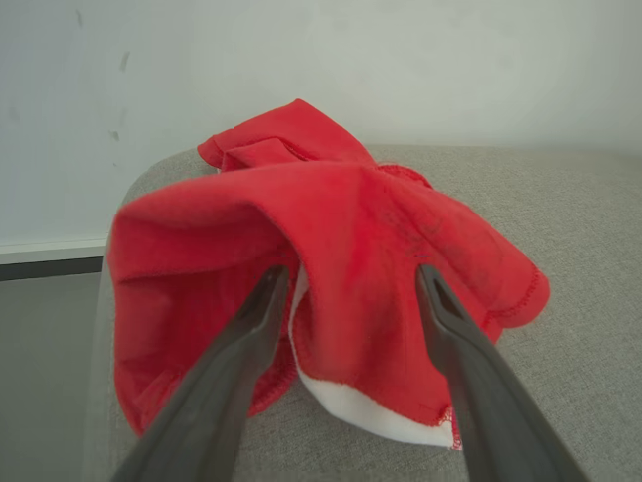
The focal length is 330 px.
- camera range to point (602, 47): 38 centimetres
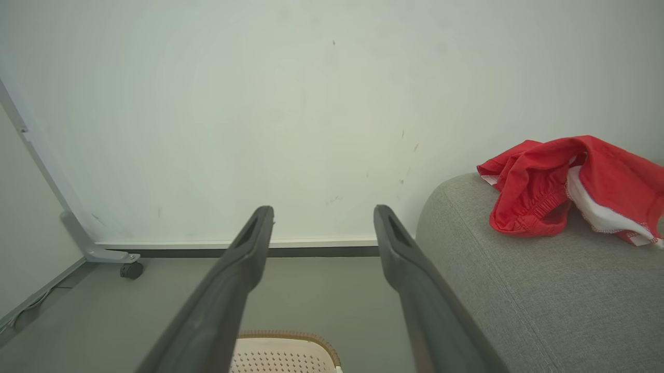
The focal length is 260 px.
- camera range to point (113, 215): 81 centimetres
